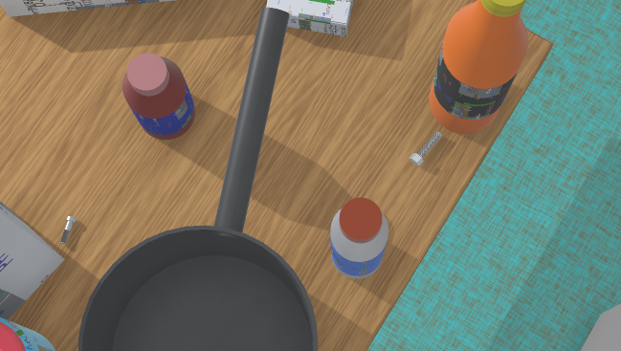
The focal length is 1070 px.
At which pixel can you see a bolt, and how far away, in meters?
(425,149), 0.885 meters

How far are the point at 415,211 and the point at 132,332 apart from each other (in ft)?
0.81

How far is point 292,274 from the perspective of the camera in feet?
2.53

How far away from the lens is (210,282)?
2.835ft

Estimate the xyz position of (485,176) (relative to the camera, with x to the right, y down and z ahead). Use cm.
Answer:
(28.2, 0.2, 171.8)

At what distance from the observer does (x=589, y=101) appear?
5.728ft

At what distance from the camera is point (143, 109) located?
2.723 feet

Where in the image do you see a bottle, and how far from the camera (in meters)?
[481,53], 0.741 meters

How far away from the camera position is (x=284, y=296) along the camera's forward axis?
0.86m

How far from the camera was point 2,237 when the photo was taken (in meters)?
0.74

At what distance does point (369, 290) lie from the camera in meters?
0.86

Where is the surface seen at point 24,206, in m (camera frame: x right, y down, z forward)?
(-0.235, 0.025, 0.888)

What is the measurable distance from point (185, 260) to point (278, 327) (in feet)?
0.31

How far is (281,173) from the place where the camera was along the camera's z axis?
890 mm
